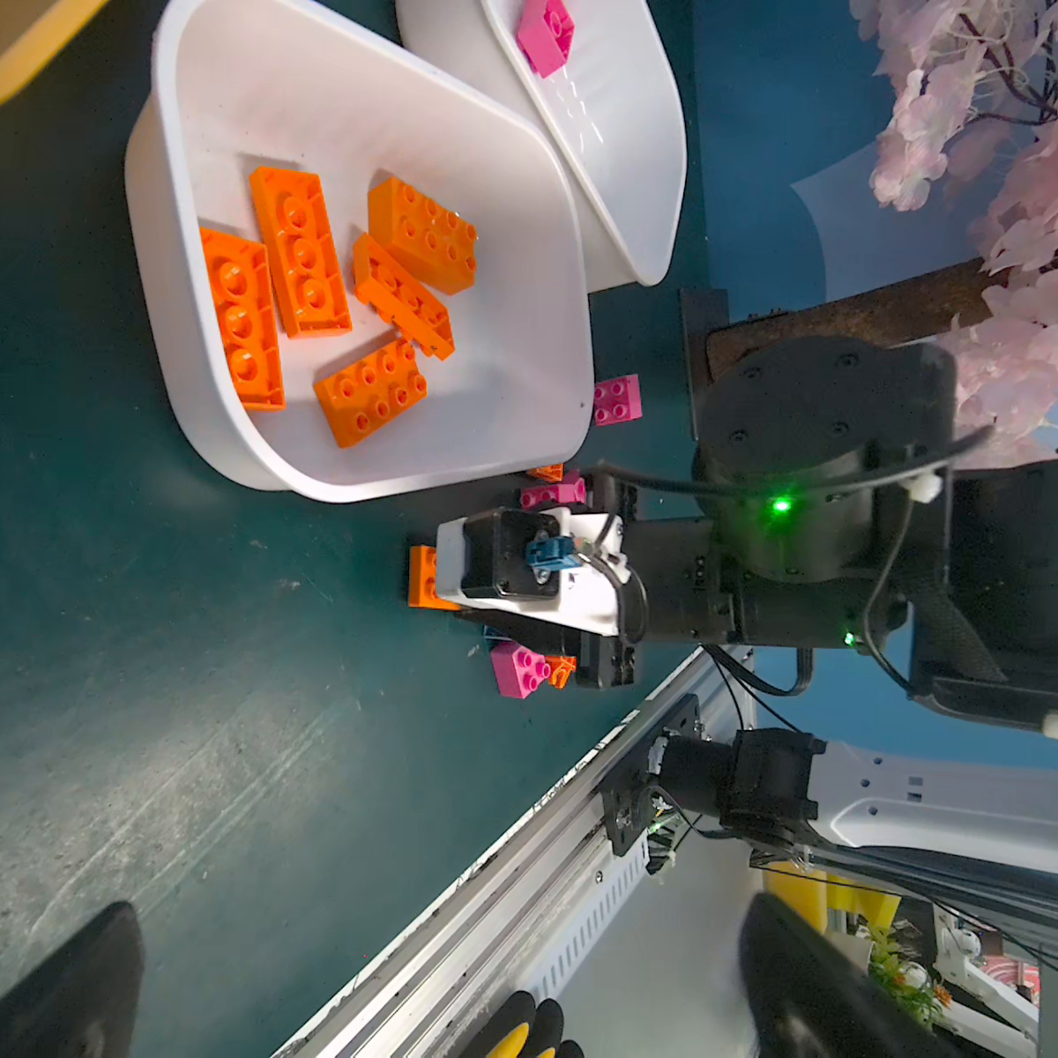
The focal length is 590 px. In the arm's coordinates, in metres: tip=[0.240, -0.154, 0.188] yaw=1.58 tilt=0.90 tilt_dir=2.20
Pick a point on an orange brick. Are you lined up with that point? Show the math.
Orange brick: at (290, 211)
Spot straight below the gripper: (86, 737)
Gap right in the picture ~ 0.074 m
Gap up in the picture ~ 0.205 m
Picture right, in the arm's axes = (cos(yaw), sin(yaw)) = (cos(1.58), sin(1.58)) = (-0.009, 1.000)
Picture up, in the arm's axes = (-sin(yaw), cos(yaw)) = (-1.000, -0.009)
Move = gap right * picture right + gap up * picture up = 0.074 * (-0.009, 1.000) + 0.205 * (-1.000, -0.009) = (-0.206, 0.072) m
New position = tip + move = (0.240, -0.154) + (-0.206, 0.072) = (0.034, -0.082) m
Distance to move = sqrt((-0.206)**2 + 0.072**2) = 0.218 m
Lined up (within 0.02 m)? 0.218 >= 0.02, so no
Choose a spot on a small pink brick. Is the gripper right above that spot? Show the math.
Small pink brick: at (620, 391)
Spot straight below the gripper: (86, 737)
Gap right in the picture ~ 0.367 m
Gap up in the picture ~ 0.196 m
Picture right, in the arm's axes = (cos(yaw), sin(yaw)) = (cos(1.58), sin(1.58)) = (-0.009, 1.000)
Picture up, in the arm's axes = (-sin(yaw), cos(yaw)) = (-1.000, -0.009)
Move = gap right * picture right + gap up * picture up = 0.367 * (-0.009, 1.000) + 0.196 * (-1.000, -0.009) = (-0.199, 0.365) m
New position = tip + move = (0.240, -0.154) + (-0.199, 0.365) = (0.041, 0.211) m
Distance to move = sqrt((-0.199)**2 + 0.365**2) = 0.416 m
Lined up (within 0.02 m)? 0.416 >= 0.02, so no
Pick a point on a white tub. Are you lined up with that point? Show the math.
White tub: at (279, 85)
Spot straight below the gripper: (86, 737)
Gap right in the picture ~ 0.058 m
Gap up in the picture ~ 0.238 m
Picture right, in the arm's axes = (cos(yaw), sin(yaw)) = (cos(1.58), sin(1.58)) = (-0.009, 1.000)
Picture up, in the arm's axes = (-sin(yaw), cos(yaw)) = (-1.000, -0.009)
Move = gap right * picture right + gap up * picture up = 0.058 * (-0.009, 1.000) + 0.238 * (-1.000, -0.009) = (-0.239, 0.056) m
New position = tip + move = (0.240, -0.154) + (-0.239, 0.056) = (0.001, -0.098) m
Distance to move = sqrt((-0.239)**2 + 0.056**2) = 0.245 m
Lined up (within 0.02 m)? 0.245 >= 0.02, so no
